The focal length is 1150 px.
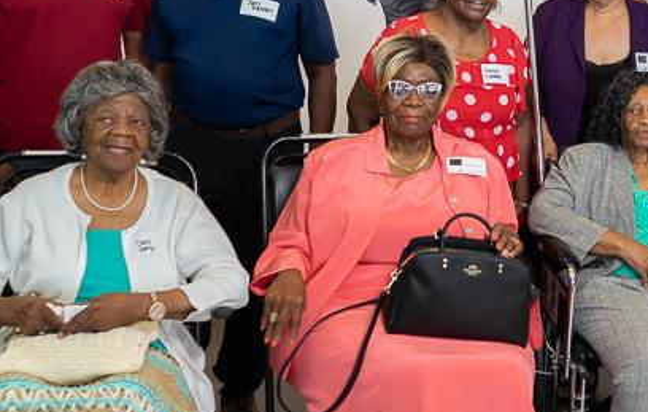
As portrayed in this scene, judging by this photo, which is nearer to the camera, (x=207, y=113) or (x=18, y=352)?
(x=18, y=352)

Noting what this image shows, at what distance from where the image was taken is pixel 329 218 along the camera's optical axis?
3004 millimetres

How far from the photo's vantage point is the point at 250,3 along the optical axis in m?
3.53

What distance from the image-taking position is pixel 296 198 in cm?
308

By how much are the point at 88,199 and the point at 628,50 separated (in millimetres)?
1732

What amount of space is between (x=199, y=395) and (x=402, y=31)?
1.21 m

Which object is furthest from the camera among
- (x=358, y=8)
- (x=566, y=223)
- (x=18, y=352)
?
(x=358, y=8)

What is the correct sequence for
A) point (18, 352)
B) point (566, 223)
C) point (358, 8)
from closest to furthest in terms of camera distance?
point (18, 352) < point (566, 223) < point (358, 8)

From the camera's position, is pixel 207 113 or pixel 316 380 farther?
pixel 207 113

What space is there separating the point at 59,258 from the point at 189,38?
3.22ft

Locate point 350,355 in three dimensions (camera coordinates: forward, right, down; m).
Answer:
(2.71, 0.06, 0.34)

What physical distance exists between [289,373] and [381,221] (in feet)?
1.46

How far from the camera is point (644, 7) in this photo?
361 cm

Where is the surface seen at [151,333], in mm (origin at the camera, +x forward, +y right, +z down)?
(2678, -378, 281)

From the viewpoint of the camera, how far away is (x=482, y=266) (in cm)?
265

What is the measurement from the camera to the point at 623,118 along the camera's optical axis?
3.27 m

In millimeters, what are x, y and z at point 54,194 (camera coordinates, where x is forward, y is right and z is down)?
(2874, -635, -31)

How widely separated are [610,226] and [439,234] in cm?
78

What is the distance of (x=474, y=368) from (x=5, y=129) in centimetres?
168

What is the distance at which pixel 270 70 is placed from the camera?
11.8 ft

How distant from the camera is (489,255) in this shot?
2679 millimetres

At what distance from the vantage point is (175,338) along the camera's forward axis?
283cm

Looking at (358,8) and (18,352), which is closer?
(18,352)
